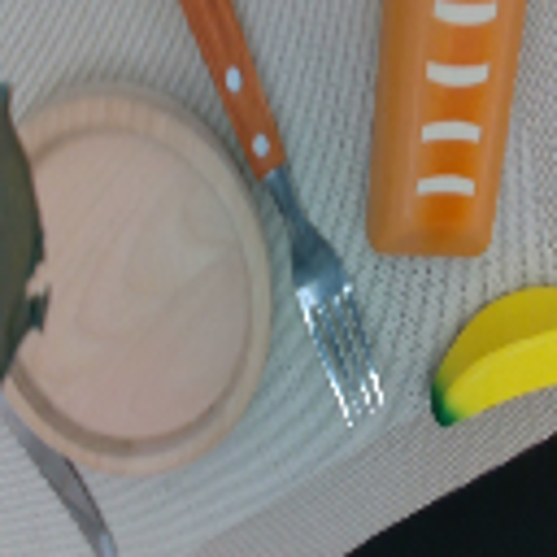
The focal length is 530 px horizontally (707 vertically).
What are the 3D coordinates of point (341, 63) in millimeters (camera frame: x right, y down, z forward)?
(25, -65, 209)

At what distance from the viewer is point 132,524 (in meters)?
0.28

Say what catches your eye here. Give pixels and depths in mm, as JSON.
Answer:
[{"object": "metal blade", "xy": [67, 489], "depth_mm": 278}, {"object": "round wooden plate", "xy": [132, 271], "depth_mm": 228}, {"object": "orange handle", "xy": [254, 124], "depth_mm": 207}, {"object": "yellow banana", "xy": [502, 359], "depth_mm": 224}, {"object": "golden-orange bread loaf", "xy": [446, 119], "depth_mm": 189}]

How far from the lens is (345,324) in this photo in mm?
243

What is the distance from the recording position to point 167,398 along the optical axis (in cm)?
24.5

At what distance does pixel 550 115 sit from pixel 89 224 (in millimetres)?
193

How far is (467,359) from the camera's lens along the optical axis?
232 mm

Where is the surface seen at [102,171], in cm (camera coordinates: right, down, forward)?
(-7.1, -3.4, 21.7)

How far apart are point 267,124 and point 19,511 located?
20.6cm

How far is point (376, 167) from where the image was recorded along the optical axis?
208 millimetres

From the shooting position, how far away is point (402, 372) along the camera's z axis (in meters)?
0.25

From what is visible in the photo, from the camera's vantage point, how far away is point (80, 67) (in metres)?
0.21

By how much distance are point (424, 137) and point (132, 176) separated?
0.12m

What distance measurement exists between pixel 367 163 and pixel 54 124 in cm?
12.4

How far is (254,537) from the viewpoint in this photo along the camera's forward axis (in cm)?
28.5
